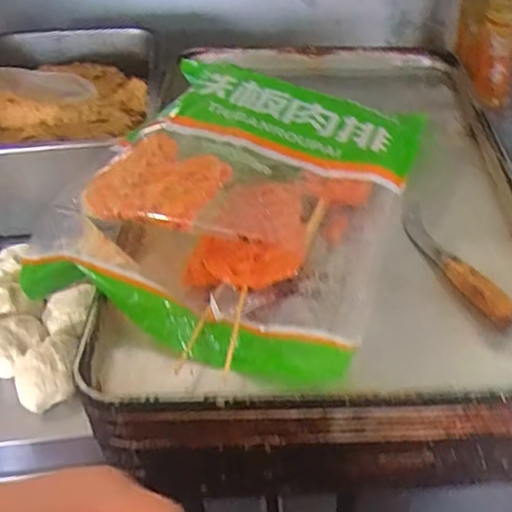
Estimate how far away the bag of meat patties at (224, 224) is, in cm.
62.3
